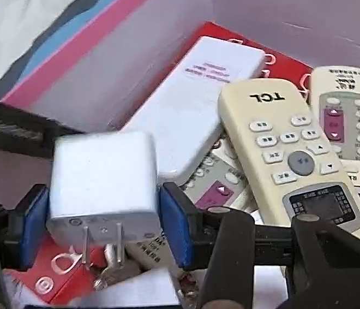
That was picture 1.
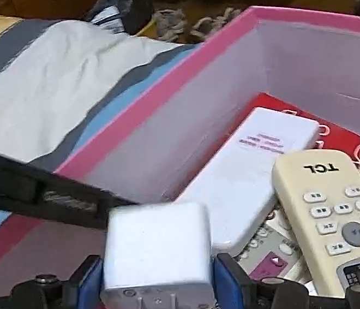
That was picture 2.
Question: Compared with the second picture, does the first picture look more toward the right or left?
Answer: right

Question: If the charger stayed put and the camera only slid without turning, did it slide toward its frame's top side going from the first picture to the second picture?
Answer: yes

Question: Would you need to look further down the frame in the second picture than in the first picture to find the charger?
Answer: yes

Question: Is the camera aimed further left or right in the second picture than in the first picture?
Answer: left

